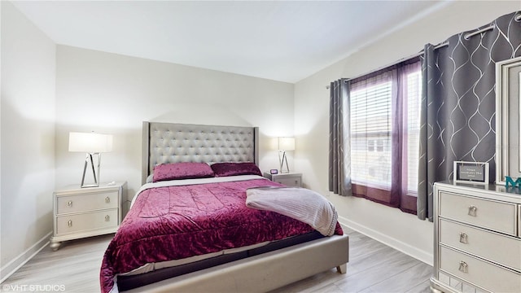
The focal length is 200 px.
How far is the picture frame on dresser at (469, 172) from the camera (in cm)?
163.3
